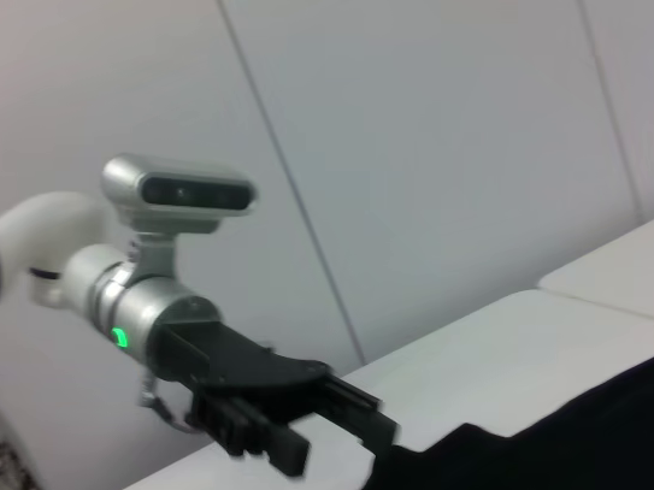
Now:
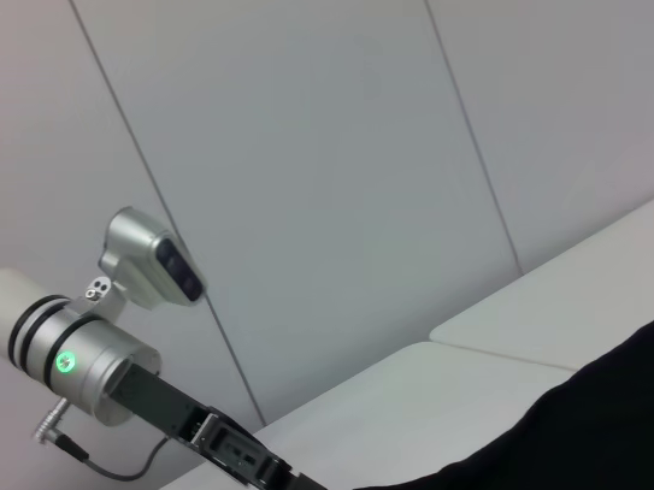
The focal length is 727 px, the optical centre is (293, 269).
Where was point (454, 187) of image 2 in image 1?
[574, 128]
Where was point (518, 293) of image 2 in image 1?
[637, 242]
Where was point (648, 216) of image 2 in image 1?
out of view
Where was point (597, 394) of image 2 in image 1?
out of view
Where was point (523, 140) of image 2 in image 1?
[653, 78]
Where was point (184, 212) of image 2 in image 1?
[293, 152]
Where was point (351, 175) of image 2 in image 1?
[463, 115]
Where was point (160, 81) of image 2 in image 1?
[273, 19]
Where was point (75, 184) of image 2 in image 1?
[189, 124]
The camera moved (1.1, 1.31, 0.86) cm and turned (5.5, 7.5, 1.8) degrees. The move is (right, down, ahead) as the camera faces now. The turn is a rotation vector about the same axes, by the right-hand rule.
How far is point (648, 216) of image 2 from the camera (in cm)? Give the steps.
In image 1: out of view, so can't triangulate
Depth ≈ 92.7 cm
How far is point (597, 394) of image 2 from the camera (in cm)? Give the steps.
In image 1: out of view, so can't triangulate
Depth ≈ 57.1 cm
